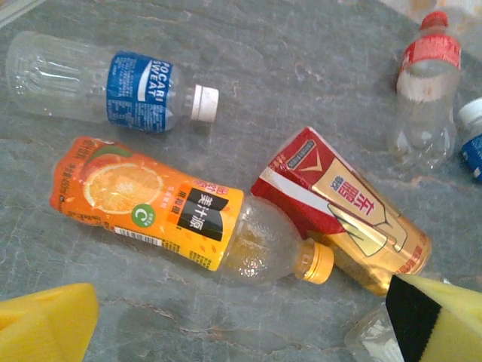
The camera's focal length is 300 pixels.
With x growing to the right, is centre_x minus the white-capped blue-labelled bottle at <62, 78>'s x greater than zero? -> yes
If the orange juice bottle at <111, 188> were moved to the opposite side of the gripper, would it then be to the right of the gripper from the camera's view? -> yes
